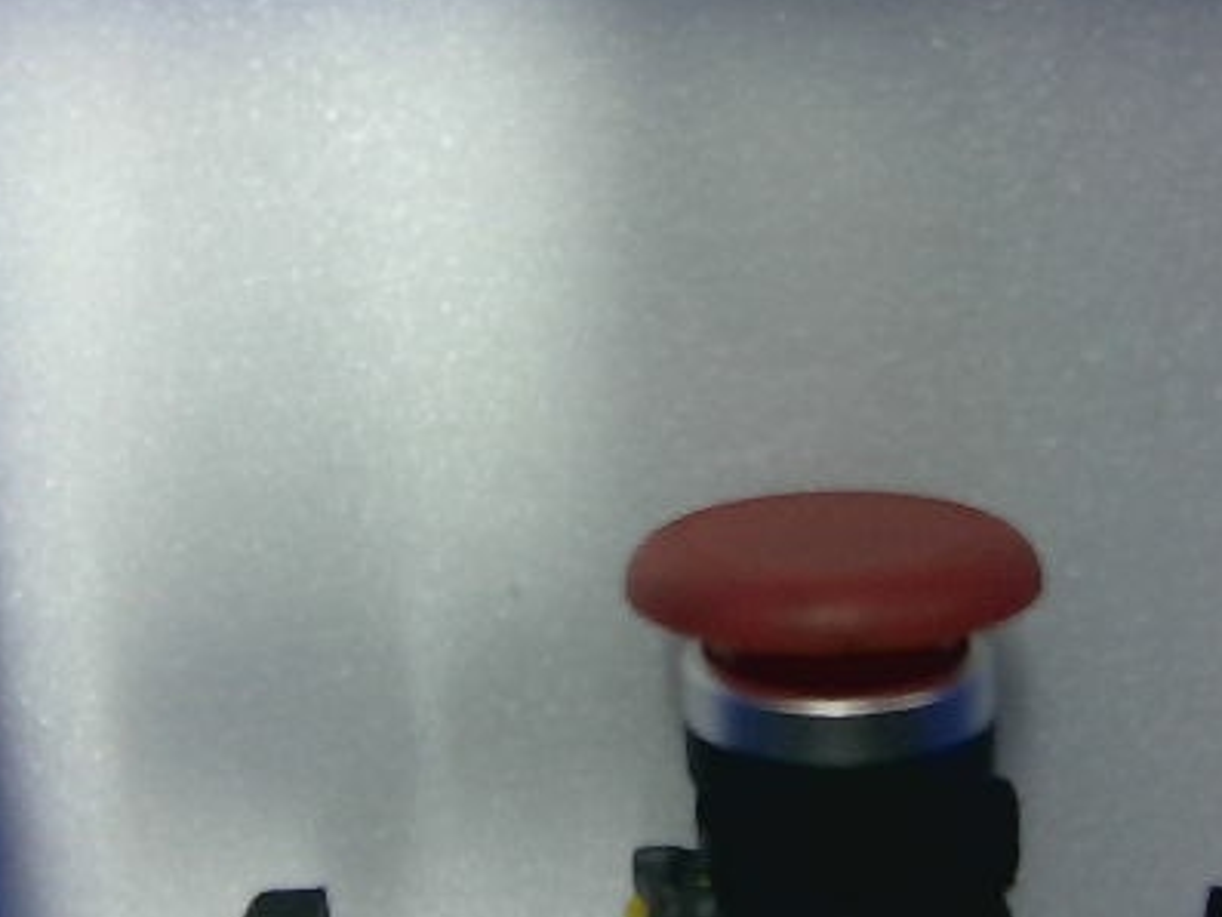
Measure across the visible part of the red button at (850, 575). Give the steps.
Real span ≈ 4.5 cm
Edge pixels: (629, 575), (1041, 575)
Apparent span = 1041 - 629 = 412 px
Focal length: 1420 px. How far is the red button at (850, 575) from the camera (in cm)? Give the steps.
Distance from the camera = focal length · real span / apparent span = 1420 · 4.5 / 412 = 15.5 cm
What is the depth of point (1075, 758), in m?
0.176
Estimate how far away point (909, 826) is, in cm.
14.2
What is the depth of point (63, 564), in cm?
17.6
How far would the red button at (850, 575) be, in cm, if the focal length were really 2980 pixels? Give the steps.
Distance from the camera = focal length · real span / apparent span = 2980 · 4.5 / 412 = 32.5 cm
